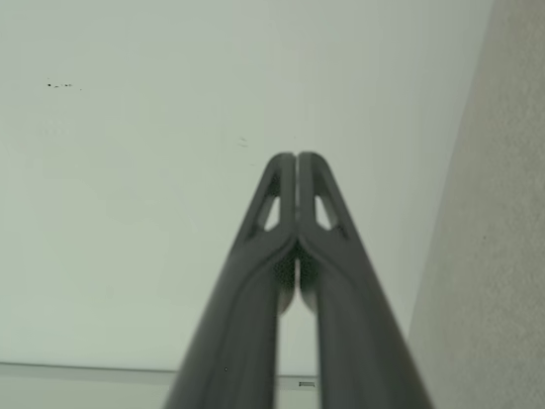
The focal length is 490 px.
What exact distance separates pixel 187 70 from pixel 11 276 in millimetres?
568

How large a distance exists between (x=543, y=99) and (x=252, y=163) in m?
0.496

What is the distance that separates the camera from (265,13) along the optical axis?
1.828 feet

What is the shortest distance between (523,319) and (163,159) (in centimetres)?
55.4

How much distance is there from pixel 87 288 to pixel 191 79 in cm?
49.4

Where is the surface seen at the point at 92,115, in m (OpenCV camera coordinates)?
(-0.254, -0.127, 0.679)

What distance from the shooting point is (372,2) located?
53.5 centimetres

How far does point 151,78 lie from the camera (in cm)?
63.4

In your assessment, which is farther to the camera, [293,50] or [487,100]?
[293,50]

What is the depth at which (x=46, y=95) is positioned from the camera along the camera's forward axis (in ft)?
2.177

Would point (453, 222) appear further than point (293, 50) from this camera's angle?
No

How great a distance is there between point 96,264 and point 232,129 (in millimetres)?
392

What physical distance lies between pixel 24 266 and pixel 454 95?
78.7 centimetres

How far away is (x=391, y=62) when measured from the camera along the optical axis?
0.585 metres

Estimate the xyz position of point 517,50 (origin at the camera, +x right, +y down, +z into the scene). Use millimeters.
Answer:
(150, -94, 277)

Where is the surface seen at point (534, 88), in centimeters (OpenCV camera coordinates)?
(14.8, -6.5, 25.8)

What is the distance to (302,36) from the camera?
1.877 ft

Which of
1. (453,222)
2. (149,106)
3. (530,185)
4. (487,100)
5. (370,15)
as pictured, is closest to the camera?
(530,185)

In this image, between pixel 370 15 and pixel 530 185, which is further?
pixel 370 15

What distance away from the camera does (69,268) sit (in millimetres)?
896

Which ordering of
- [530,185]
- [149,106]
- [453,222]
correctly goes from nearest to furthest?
[530,185], [453,222], [149,106]

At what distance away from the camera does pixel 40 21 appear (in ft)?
1.936

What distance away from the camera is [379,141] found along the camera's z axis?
0.667 meters
